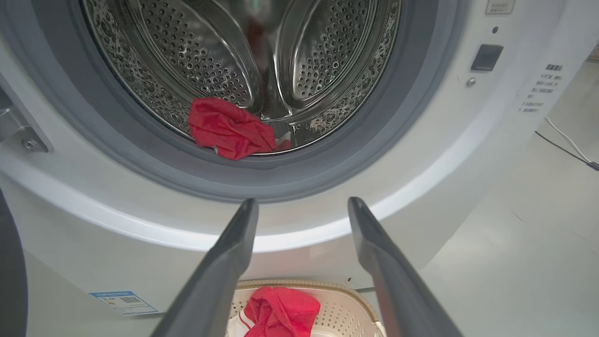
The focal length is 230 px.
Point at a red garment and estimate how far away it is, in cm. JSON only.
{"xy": [281, 309], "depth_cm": 31.8}
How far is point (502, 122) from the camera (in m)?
0.186
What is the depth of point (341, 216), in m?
0.268
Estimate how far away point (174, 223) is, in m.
0.242
